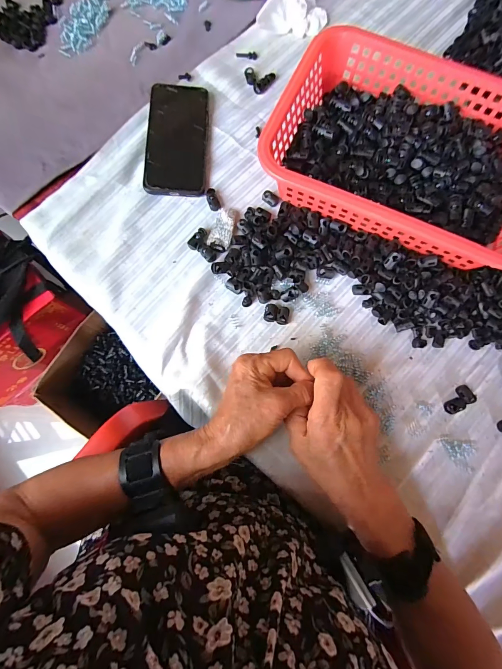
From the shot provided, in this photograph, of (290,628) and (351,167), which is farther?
(351,167)

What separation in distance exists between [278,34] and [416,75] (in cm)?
21.5

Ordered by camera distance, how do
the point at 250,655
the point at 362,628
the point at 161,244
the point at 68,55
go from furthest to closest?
the point at 68,55
the point at 161,244
the point at 362,628
the point at 250,655

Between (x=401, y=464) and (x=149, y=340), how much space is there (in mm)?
302

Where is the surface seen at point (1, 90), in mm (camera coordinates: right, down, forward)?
(-331, -324, 426)

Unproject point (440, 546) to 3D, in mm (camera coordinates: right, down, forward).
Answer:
(187, 210, 318)

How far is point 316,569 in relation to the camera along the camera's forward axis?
0.269 metres

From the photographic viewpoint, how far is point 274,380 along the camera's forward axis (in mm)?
312

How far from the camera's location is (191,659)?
0.501ft

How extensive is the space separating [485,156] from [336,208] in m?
0.177

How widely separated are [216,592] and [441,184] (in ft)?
1.392

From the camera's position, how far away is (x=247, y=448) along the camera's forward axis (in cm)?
26.7

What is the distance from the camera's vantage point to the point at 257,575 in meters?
0.223

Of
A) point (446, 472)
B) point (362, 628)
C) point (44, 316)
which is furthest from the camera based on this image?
point (44, 316)

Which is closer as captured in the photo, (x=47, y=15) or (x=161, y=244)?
(x=161, y=244)

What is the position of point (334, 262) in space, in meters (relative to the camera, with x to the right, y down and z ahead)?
(0.098, -0.085, 0.379)

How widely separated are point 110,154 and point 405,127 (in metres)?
0.355

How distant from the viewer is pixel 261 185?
409 mm

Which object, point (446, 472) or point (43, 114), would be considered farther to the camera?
point (43, 114)

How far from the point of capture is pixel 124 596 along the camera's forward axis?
0.172m

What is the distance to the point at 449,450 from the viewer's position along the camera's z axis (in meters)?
0.338

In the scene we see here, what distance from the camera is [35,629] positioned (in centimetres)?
16.3

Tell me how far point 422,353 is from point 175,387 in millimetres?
278
